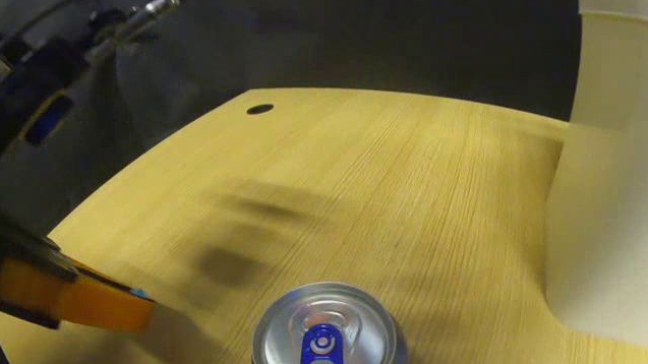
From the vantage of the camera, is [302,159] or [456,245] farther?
[302,159]

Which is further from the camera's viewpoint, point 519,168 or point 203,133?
point 203,133

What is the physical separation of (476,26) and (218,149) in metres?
0.456

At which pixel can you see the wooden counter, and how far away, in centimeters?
(422,182), 32.9 centimeters

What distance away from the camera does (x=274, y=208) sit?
32.4 centimetres

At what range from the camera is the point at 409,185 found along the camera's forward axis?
1.075 feet

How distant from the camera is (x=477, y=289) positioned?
0.210m

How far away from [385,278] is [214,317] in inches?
5.45

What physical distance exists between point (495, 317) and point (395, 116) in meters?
0.358

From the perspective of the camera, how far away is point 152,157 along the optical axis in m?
0.497

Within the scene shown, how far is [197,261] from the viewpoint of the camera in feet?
0.907

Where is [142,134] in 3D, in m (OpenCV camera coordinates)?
(-0.384, -0.136, 0.617)

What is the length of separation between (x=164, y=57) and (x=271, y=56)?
27.4 cm

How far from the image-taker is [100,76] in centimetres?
54.0

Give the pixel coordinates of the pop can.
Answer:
(328, 351)

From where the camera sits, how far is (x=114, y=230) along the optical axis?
34.3cm

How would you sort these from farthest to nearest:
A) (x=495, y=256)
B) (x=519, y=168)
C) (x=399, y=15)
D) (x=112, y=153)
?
1. (x=112, y=153)
2. (x=399, y=15)
3. (x=519, y=168)
4. (x=495, y=256)

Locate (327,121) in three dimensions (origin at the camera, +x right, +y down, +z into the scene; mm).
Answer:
(4, -104, 482)

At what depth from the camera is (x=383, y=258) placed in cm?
25.0
